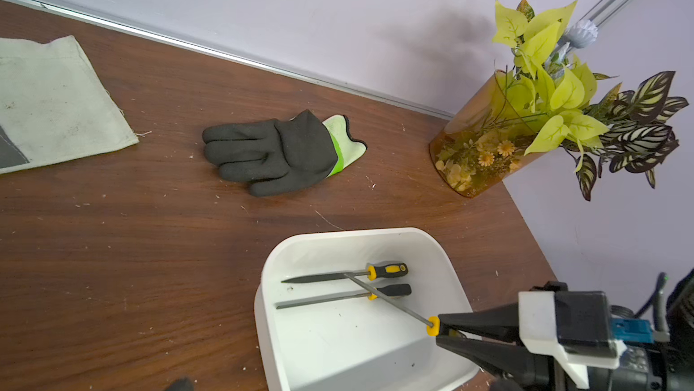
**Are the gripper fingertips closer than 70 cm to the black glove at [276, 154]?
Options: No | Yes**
Yes

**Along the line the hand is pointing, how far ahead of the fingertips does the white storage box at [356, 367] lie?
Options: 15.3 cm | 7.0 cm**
15.3 cm

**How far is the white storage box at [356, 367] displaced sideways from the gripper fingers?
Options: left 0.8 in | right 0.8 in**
right 0.8 in

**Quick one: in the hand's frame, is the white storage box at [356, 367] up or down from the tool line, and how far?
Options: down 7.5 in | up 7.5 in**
down 7.5 in

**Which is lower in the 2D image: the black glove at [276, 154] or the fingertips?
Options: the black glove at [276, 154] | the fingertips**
the fingertips

